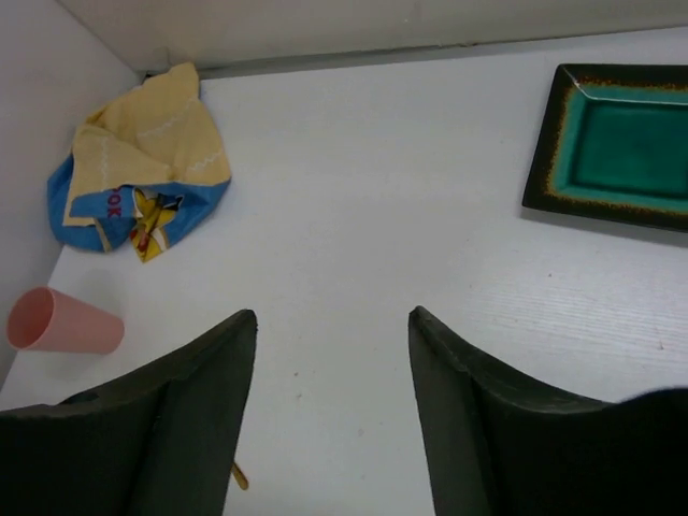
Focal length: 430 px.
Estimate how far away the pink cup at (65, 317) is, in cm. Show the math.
True size: about 7.6 cm
Edge pixels: (64, 350), (66, 294)
Apparent size = sqrt((66 - 64)^2 + (350 - 294)^2) = 56 px
Depth = focal length * true size / apparent size = 430 * 7.6 / 56 = 58.4 cm
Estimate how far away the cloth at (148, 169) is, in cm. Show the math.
True size: about 35.1 cm
Edge pixels: (52, 227), (216, 129)
Apparent size = sqrt((216 - 52)^2 + (227 - 129)^2) = 191 px
Depth = focal length * true size / apparent size = 430 * 35.1 / 191 = 79.0 cm
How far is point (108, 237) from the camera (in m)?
0.702
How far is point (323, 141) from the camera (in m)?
0.653
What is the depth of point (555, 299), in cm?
46.5
